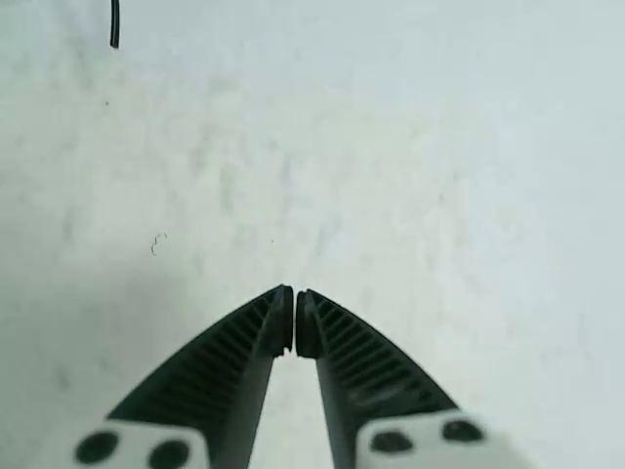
Q1. Tell me how far into the scene the spot at pixel (x=183, y=447) sits, measured from the camera. Answer in centimetres. Answer in JSON.
A1. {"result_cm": 7.3}

Q2. Could you work out the distance between the spot at pixel (x=338, y=116) and the spot at pixel (x=452, y=125) in centimetres? Answer in JSON.
A2. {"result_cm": 7.2}

Q3. From the camera, how far is the spot at pixel (x=608, y=305) in centimetres? Answer in JSON.
A3. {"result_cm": 24.3}

Q4. Which is farther away in this picture, the spot at pixel (x=452, y=125) or the spot at pixel (x=524, y=373)? Answer in JSON.
A4. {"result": "spot at pixel (x=452, y=125)"}

Q5. In this picture, how far from the camera is the spot at pixel (x=529, y=237) in centimetres? Answer in JSON.
A5. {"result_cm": 25.3}

Q6. Tell me how far into the scene the spot at pixel (x=338, y=116) sits, measured from the camera. Answer in centimetres. Answer in JSON.
A6. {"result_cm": 26.7}

